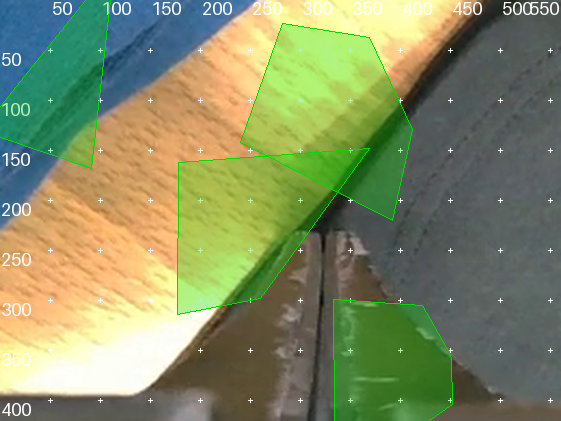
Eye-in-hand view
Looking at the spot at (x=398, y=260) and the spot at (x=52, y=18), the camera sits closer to the spot at (x=52, y=18).
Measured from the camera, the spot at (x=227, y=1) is 13.4 cm away.
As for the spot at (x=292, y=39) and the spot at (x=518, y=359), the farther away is the spot at (x=518, y=359).
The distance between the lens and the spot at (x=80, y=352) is 15.6 cm.
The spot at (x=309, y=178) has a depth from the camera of 16.3 cm.
